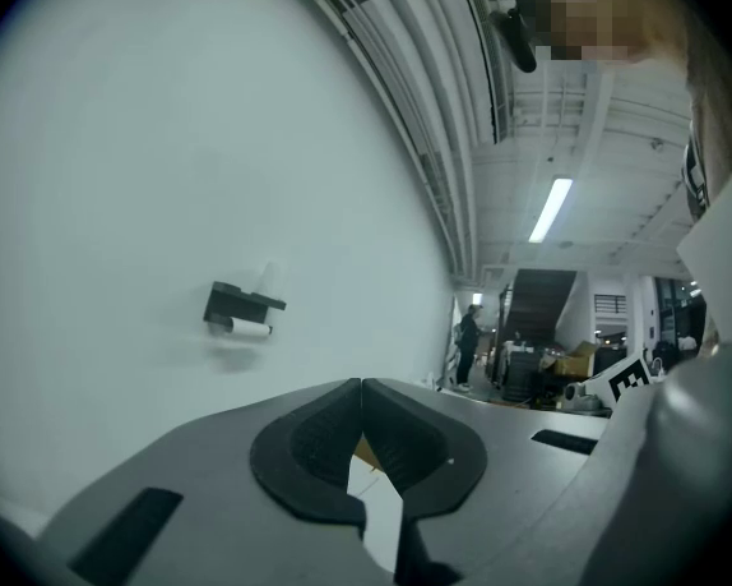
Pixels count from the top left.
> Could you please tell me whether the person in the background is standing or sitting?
Standing upright
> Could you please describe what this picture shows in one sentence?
A wide-angle view from a gripper with dark jaws shows a pale wall with a dark fixture mounted on it, beside a large indoor space with exposed ceiling pipes, a staircase and a person in the background.
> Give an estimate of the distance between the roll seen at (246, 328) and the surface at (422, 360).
That's roughly 2291 mm.
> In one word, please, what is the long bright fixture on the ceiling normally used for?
Lighting
